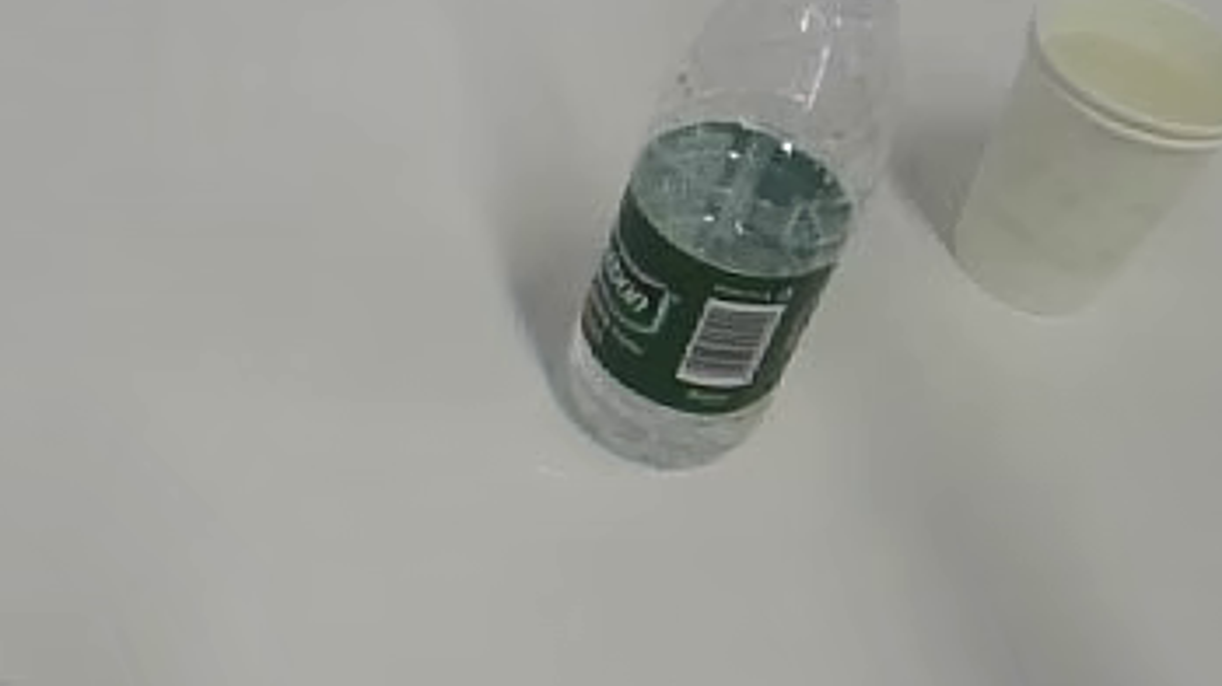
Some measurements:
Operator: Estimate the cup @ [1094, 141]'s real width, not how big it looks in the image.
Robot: About 6.2 centimeters
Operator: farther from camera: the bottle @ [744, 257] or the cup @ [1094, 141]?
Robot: The cup
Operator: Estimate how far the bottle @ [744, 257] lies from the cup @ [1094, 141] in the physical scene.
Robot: About 15.0 centimeters
